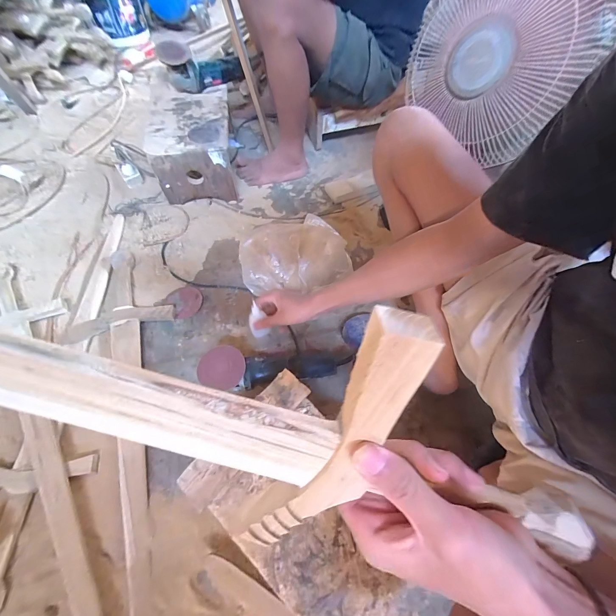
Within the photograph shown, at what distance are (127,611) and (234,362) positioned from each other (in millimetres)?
433

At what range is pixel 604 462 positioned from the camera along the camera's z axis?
0.287 m

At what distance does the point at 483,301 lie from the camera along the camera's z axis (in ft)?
1.466

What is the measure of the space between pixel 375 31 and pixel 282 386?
0.955m

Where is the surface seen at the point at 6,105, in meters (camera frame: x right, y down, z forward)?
(-1.157, -0.775, 1.108)

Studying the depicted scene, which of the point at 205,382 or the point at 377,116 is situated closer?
the point at 205,382

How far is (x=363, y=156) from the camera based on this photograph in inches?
41.84

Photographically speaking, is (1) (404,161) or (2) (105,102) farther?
(2) (105,102)

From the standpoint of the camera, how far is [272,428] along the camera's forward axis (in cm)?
16.9

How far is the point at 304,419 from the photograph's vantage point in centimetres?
17.4

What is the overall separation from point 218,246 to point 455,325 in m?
0.673

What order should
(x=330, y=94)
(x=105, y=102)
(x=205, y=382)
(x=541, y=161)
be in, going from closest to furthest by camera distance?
(x=541, y=161) < (x=205, y=382) < (x=330, y=94) < (x=105, y=102)

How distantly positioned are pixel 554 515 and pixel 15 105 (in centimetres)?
188.4

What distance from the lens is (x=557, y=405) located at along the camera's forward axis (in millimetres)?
330

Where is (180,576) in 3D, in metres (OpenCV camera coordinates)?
(-0.225, 0.471, 0.508)

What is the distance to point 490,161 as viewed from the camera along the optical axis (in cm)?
63.4

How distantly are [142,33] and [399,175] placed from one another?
6.261 ft

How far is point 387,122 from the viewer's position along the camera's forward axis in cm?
48.0

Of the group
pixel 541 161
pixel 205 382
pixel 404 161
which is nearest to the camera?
pixel 541 161

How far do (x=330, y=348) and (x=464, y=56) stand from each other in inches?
25.12

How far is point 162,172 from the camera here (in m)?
0.831

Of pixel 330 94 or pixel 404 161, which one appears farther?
pixel 330 94

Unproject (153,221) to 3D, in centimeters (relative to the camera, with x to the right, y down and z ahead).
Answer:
(-47.3, -26.5, 88.6)
